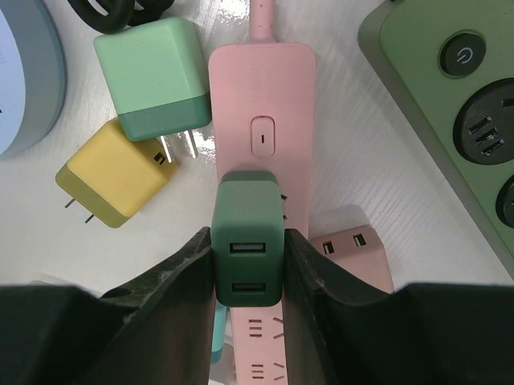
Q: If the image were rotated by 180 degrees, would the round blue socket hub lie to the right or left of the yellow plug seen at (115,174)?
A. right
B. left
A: A.
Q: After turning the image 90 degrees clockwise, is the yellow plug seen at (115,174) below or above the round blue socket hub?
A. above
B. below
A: B.
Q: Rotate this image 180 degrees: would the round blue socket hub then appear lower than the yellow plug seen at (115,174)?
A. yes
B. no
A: A.
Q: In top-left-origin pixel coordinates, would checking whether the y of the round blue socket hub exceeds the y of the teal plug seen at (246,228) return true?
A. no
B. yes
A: A.
